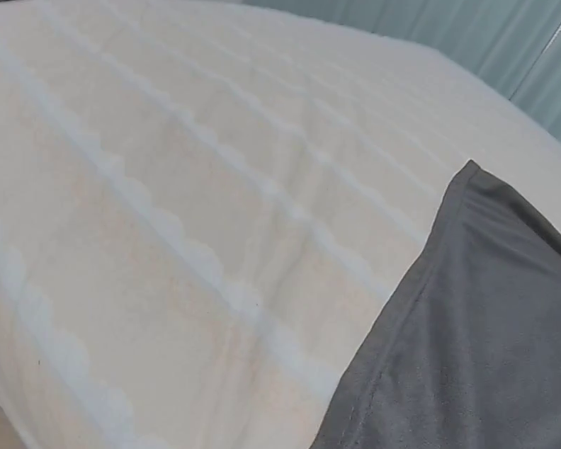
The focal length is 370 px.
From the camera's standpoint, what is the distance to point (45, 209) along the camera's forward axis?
0.578 ft

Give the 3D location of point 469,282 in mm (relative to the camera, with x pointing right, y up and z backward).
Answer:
(130, -36, -231)

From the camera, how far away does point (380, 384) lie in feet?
0.498

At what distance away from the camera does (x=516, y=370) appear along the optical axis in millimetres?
185

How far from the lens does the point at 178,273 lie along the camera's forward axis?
17.2 cm

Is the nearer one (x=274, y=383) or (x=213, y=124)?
(x=274, y=383)

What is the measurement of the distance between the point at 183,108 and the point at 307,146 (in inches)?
3.96

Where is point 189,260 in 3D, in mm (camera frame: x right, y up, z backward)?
(-45, -17, -179)

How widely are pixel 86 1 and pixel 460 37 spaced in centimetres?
155.2

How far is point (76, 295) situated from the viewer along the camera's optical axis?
0.149 metres

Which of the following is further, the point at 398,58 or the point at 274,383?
the point at 398,58

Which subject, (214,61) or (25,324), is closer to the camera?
(25,324)

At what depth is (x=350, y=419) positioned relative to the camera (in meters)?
0.135

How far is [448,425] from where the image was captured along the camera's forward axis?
141 millimetres

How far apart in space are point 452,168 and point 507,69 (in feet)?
4.533

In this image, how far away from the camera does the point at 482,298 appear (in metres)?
0.224

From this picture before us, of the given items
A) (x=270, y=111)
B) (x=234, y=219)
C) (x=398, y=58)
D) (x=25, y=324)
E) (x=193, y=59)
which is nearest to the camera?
(x=25, y=324)

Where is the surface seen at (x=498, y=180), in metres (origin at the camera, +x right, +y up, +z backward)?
(0.241, 0.057, -0.375)

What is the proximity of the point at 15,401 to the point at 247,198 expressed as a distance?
0.169 meters

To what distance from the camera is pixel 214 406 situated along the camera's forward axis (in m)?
0.131

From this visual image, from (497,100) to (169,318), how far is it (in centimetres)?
116.4

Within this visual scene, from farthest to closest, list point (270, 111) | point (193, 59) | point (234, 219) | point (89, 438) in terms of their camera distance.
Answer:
point (193, 59), point (270, 111), point (234, 219), point (89, 438)

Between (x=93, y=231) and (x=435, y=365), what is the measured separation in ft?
0.612
